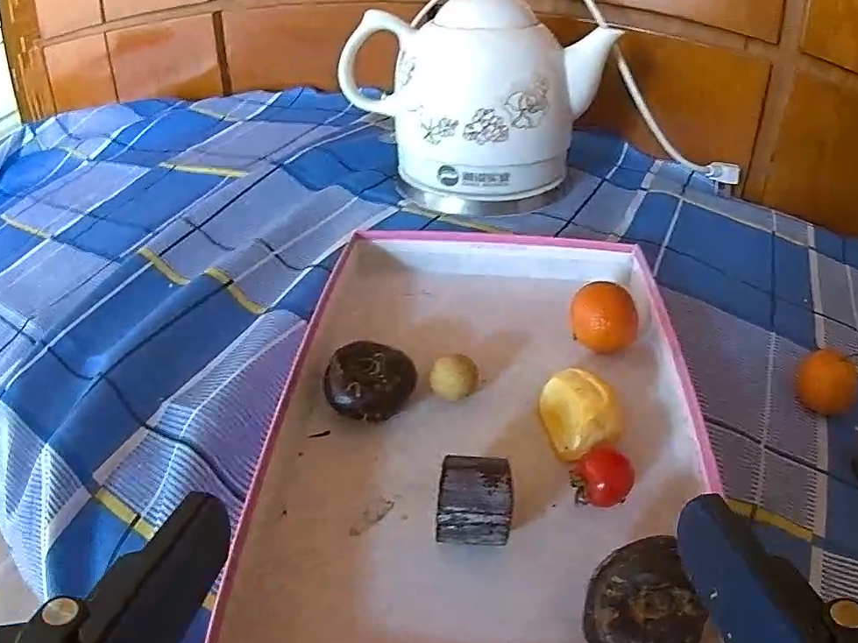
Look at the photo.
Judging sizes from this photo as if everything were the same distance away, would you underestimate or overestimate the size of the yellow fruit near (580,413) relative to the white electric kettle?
Overestimate

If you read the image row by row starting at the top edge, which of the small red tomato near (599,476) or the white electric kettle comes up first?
The white electric kettle

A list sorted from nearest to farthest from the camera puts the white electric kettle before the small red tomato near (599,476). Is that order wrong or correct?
Wrong

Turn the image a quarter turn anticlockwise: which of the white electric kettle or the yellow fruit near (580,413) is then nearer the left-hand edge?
The white electric kettle

